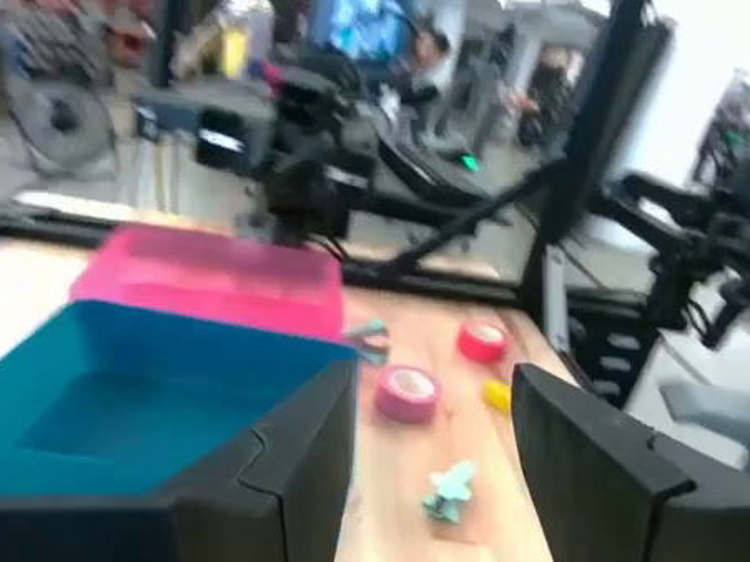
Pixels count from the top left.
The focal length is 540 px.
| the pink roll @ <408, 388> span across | 0.053 meters. |
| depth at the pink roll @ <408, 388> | 0.474 meters. |
